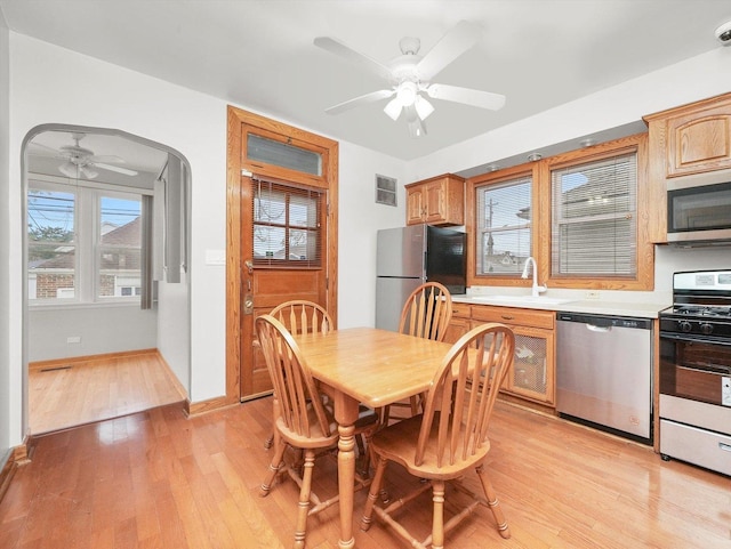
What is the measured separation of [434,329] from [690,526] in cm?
148

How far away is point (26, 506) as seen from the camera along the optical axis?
5.10ft

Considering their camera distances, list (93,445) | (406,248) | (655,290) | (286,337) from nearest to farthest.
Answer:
(286,337), (93,445), (655,290), (406,248)

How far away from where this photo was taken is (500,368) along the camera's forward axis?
1.24 m

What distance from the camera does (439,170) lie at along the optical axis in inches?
153

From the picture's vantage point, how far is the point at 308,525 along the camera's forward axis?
1.44 m

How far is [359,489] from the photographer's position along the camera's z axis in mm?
1592

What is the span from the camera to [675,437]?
6.30ft

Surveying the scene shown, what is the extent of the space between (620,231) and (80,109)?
4.28 metres

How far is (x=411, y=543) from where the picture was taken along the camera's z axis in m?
1.19

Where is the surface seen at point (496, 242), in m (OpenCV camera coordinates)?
(1.51, -0.37, 3.65)

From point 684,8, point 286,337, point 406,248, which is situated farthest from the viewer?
point 406,248

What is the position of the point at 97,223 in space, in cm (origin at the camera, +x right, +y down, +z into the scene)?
(-360, -69, 425)

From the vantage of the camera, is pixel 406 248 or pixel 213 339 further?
pixel 406 248

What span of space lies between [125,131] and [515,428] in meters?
3.60

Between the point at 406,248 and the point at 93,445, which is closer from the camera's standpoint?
the point at 93,445

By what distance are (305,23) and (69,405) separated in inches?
139

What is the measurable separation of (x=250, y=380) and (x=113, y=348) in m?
2.69

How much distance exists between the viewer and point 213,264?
2674mm

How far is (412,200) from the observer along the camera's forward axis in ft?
13.4

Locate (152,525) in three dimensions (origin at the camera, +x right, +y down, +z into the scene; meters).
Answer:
(-0.97, 1.14, 1.44)

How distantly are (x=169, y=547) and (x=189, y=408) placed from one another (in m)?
1.37
